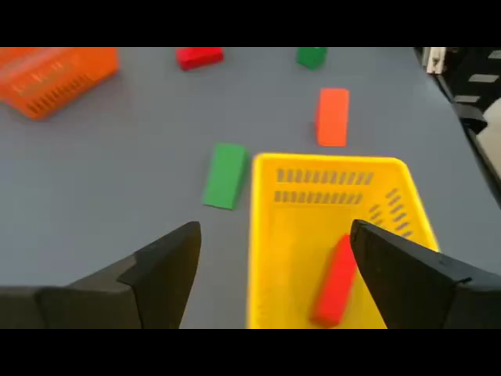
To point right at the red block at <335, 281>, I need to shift 1.9 in to the right and 2.6 in down.
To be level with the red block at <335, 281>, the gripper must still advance 1.9 in.
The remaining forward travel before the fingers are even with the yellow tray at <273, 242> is 3.5 in.
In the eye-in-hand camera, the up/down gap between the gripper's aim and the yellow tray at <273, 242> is 2.3 in down.
